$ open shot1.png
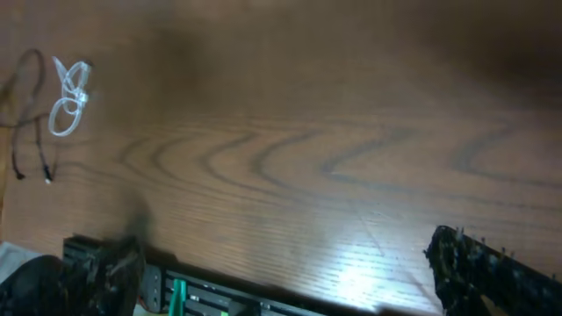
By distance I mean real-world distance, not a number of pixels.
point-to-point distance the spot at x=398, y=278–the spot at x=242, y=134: 25.8 cm
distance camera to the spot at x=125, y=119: 52.7 cm
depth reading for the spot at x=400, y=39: 30.9 cm
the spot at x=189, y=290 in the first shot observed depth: 41.1 cm
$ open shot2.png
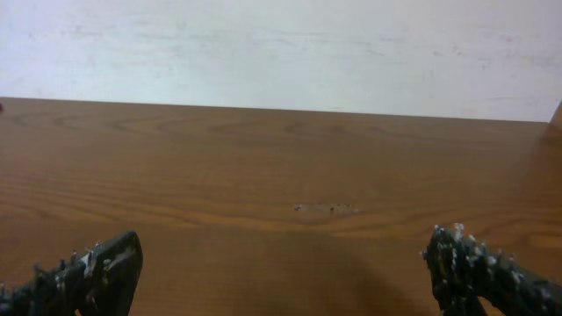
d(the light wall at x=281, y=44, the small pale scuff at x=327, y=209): 34.5 cm
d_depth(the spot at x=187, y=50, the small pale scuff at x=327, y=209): 20.5 cm
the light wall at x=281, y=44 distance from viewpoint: 54.7 cm
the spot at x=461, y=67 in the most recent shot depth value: 55.4 cm
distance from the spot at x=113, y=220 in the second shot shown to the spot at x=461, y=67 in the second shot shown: 64.5 cm
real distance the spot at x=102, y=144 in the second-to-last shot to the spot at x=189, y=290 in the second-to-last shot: 34.0 cm
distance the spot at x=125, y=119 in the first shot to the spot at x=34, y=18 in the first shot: 48.8 cm
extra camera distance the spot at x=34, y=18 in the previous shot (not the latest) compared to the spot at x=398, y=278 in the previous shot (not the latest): 42.9 cm
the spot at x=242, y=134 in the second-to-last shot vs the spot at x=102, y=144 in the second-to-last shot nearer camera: the spot at x=242, y=134 in the second-to-last shot
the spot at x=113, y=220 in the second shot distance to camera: 32.7 cm
